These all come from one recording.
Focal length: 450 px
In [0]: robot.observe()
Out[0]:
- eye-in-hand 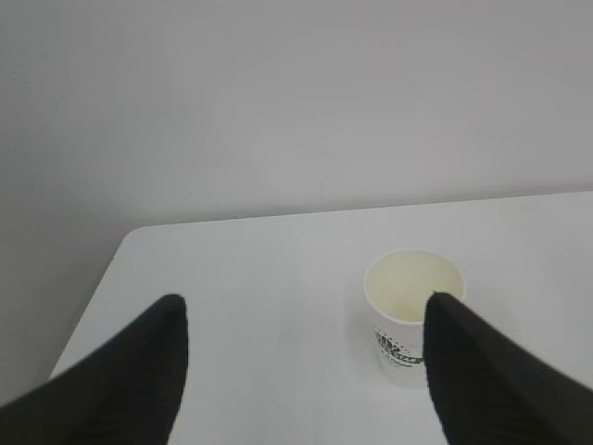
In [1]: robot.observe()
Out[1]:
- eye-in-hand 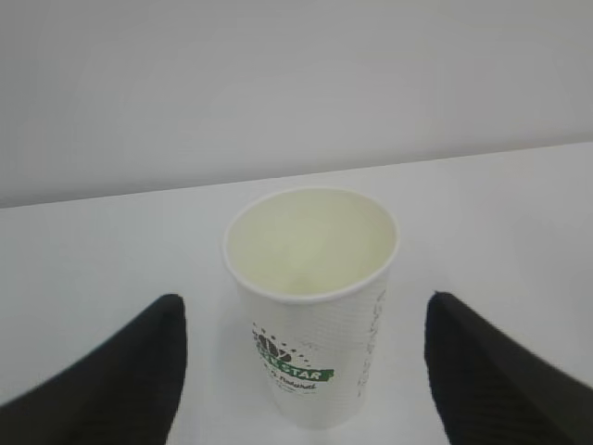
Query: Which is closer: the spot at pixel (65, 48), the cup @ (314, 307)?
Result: The cup @ (314, 307)
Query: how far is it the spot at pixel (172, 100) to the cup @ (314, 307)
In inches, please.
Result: ~13.0 inches
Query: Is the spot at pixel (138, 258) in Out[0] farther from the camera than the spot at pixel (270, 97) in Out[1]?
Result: Yes
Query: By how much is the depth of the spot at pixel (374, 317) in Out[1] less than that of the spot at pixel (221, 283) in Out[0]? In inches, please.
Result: 14.3 inches
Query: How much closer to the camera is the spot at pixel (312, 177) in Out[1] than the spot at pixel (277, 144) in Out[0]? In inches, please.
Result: 5.1 inches
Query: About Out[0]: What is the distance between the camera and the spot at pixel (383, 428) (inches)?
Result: ~16.0 inches
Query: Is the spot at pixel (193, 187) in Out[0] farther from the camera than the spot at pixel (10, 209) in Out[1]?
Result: Yes
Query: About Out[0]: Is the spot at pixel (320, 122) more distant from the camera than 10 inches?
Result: Yes
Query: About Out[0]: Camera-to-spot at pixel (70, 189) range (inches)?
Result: ~26.7 inches
